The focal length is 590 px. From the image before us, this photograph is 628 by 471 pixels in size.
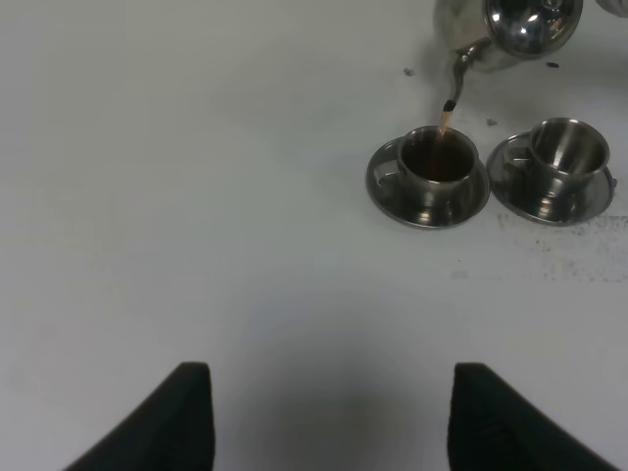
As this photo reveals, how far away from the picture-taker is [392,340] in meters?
0.39

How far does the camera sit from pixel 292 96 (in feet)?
1.72

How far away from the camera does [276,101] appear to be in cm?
51.8

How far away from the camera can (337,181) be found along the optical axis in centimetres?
46.8

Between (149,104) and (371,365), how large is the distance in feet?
0.97

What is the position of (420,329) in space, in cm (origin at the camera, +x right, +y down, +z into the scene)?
(6.7, 6.0, 39.5)

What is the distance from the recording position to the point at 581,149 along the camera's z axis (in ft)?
1.48

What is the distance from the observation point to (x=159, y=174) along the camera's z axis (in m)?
0.47

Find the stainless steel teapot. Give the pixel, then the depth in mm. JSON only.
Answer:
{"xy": [510, 28], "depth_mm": 375}

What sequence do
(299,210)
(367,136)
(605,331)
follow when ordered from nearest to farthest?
(605,331) < (299,210) < (367,136)

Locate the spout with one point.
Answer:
(459, 73)

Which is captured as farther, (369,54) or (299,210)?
(369,54)

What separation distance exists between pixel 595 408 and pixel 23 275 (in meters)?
0.38

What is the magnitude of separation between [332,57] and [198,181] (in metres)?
0.19

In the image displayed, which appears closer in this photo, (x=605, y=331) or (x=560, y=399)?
(x=560, y=399)

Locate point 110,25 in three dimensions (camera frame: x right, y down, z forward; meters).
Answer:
(-0.199, -0.204, 0.573)

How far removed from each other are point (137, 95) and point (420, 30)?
0.27m

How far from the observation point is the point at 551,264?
42.8 centimetres

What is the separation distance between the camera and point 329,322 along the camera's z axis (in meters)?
0.40
